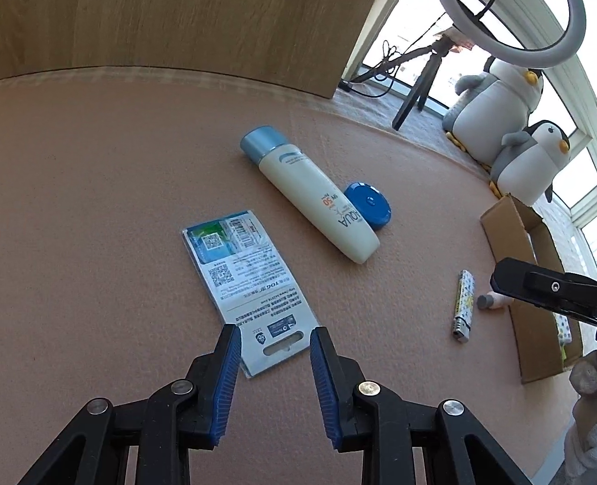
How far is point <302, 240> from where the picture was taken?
about 22.3 cm
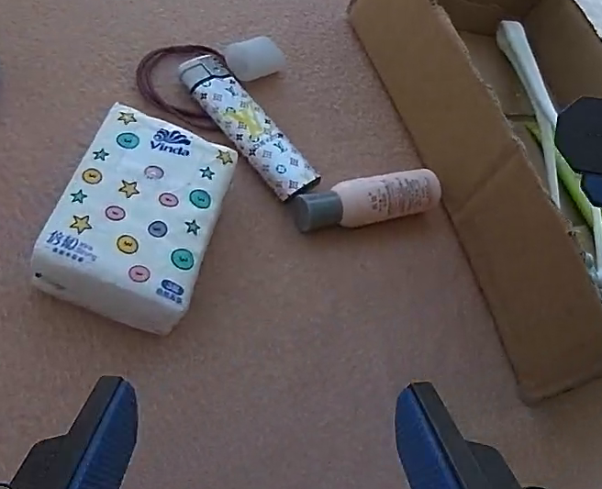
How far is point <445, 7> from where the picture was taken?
about 35.0 cm
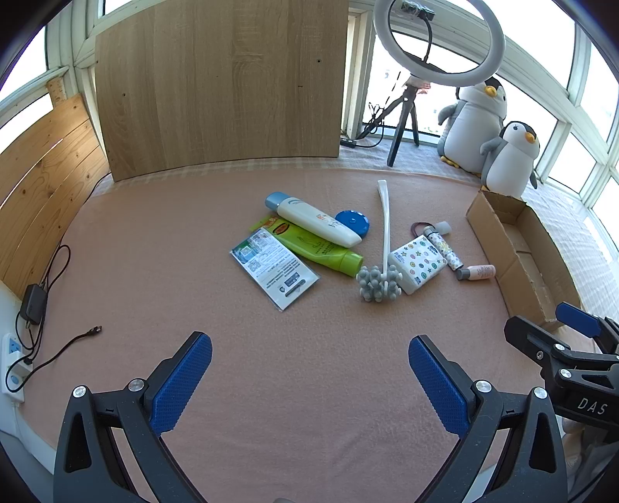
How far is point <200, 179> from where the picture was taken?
about 40.4 cm
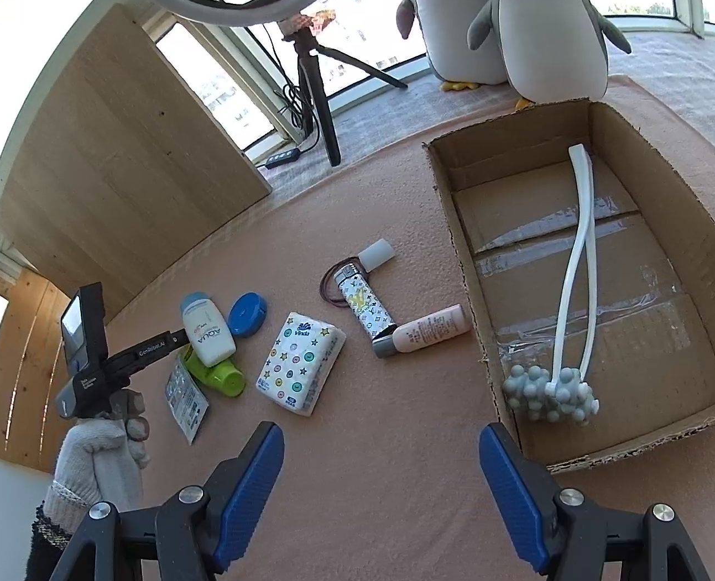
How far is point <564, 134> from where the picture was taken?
about 24.1 cm
